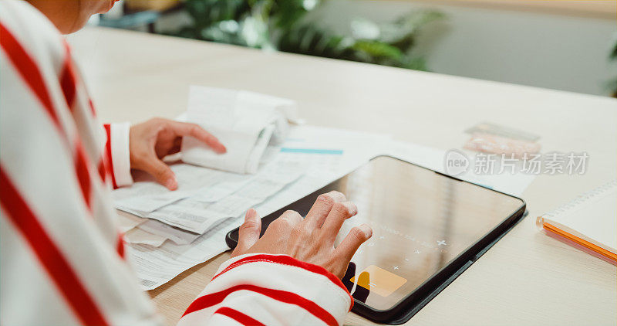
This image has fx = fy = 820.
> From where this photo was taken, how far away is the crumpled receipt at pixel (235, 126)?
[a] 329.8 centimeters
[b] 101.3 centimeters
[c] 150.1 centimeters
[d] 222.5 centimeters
b
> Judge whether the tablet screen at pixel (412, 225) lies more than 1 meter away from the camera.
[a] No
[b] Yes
a
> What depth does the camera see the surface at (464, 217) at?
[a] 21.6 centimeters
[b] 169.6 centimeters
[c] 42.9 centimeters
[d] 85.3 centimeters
d
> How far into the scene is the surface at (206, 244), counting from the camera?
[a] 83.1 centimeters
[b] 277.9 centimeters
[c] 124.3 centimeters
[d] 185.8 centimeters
a
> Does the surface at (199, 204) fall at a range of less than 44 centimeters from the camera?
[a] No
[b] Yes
a
